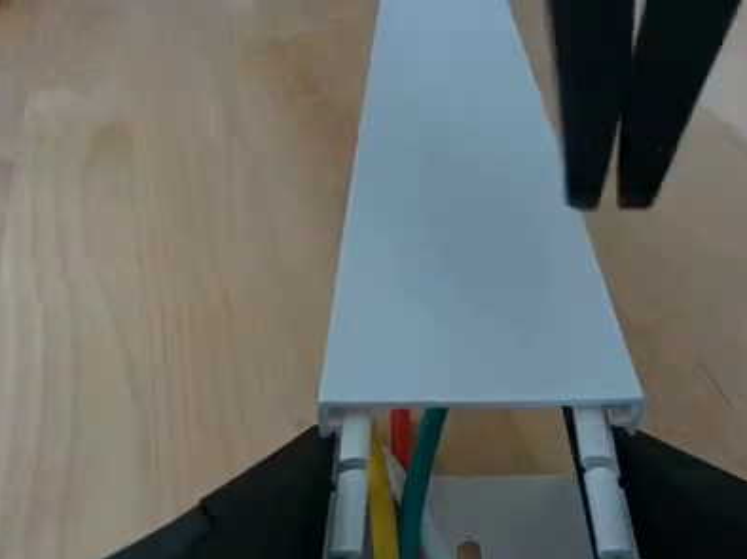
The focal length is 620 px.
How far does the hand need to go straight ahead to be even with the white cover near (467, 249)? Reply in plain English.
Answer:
Projected onto the approach axis, the distance from the fingertips to the white cover near (467, 249) comes to 2.4 cm.
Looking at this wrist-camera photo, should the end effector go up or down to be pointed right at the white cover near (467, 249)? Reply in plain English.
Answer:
The gripper, to aim squarely at the white cover near (467, 249), must move in the image up.
